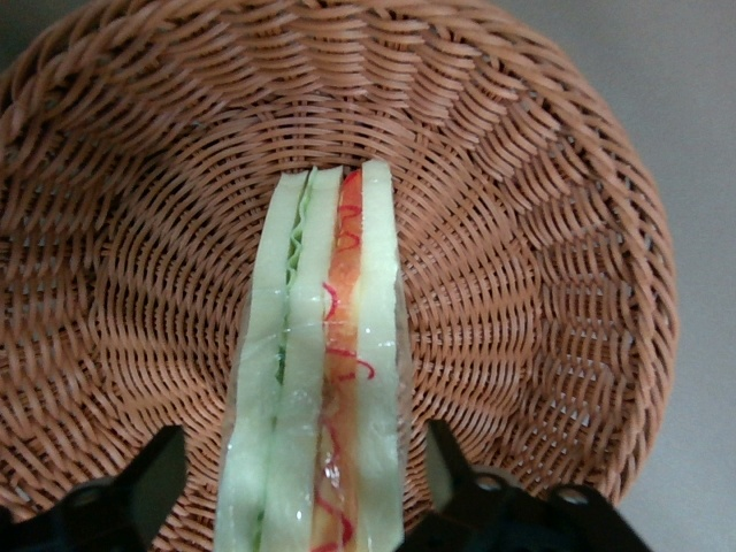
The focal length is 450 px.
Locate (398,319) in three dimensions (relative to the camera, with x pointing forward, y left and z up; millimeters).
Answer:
(152, -9, -13)

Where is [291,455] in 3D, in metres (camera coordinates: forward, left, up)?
(0.124, 0.022, -0.049)

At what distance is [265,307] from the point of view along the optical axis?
14.9 centimetres

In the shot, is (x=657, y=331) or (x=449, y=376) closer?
(x=657, y=331)

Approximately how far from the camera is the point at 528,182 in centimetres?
19.0

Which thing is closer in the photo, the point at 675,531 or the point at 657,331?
the point at 657,331

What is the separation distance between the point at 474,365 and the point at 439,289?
0.143 feet

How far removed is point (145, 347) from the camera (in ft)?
0.696

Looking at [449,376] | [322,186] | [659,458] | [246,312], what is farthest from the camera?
[659,458]

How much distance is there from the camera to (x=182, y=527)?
21.9 cm

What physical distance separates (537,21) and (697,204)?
0.120m

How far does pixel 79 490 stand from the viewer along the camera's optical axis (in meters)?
0.110

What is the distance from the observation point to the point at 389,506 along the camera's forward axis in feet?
0.400

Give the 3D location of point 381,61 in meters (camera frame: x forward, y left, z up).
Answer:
(0.169, -0.004, 0.084)

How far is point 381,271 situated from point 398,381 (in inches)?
1.45

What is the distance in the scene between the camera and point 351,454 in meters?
0.125

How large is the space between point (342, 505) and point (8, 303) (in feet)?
0.521

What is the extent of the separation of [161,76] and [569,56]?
0.572 ft

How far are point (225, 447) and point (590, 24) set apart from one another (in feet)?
0.748

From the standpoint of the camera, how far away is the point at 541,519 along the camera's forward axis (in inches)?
4.03

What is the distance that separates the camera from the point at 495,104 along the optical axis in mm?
172

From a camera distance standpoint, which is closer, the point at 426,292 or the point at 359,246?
the point at 359,246

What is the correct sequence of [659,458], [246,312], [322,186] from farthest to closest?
[659,458]
[322,186]
[246,312]
